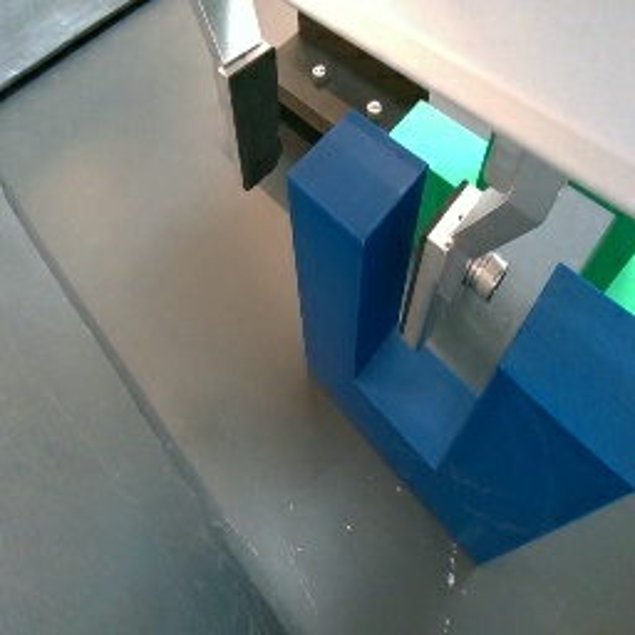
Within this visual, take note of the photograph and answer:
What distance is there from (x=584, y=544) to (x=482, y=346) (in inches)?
3.00

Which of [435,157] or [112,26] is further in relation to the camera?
[112,26]

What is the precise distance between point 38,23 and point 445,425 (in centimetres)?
38.8

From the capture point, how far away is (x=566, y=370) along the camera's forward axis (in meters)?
0.085

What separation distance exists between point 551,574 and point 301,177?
0.156 meters

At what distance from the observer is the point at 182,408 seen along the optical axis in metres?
0.196

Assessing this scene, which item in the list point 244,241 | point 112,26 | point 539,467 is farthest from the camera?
point 112,26

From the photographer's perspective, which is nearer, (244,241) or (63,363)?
(63,363)

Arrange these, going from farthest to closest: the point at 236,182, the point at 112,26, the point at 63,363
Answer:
the point at 112,26, the point at 236,182, the point at 63,363

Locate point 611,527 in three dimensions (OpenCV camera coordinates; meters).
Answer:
(0.127, 0.067, 0.162)

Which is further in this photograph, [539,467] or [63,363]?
[63,363]

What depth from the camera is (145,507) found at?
153 millimetres

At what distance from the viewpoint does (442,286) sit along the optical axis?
0.380 feet

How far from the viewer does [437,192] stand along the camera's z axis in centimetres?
19.4

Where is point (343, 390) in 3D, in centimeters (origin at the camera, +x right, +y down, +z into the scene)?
(1.5, 2.5, 17.5)

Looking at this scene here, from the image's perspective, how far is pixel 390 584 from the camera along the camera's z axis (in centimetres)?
15.9

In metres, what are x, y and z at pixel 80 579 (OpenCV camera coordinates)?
(-0.075, 0.064, 0.125)

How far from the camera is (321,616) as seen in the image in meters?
0.156

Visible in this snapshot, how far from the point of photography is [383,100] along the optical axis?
0.270 meters

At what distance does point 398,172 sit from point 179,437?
5.57 inches

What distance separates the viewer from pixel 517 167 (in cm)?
8.5

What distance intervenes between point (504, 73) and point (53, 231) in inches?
10.80

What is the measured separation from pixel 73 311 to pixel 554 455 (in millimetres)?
224
